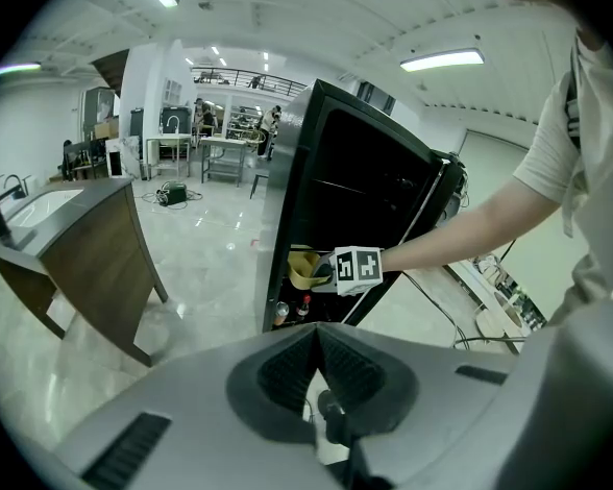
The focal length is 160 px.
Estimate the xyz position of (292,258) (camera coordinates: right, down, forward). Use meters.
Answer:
(-0.045, 0.042, 0.499)

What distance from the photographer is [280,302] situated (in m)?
0.623

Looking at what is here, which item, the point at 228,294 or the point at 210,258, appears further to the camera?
the point at 210,258

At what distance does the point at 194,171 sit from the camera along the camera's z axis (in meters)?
2.657

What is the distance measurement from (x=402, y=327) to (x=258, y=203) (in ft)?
7.594

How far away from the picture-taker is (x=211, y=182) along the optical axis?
2.525 m

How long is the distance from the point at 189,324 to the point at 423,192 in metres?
1.263

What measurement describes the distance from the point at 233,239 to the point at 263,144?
3.206 meters

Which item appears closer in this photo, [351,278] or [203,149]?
[351,278]

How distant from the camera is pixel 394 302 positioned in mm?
1313

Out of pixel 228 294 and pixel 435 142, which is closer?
pixel 228 294

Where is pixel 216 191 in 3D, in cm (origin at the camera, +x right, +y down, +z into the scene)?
(-146.0, -86.4, 228.5)

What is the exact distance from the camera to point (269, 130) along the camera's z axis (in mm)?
3472

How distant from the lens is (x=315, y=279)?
40.5 centimetres

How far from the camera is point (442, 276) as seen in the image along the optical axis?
6.708 feet

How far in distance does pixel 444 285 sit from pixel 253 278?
2643mm

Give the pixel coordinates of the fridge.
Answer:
[347, 177]

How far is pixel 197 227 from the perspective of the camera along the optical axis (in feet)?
4.846
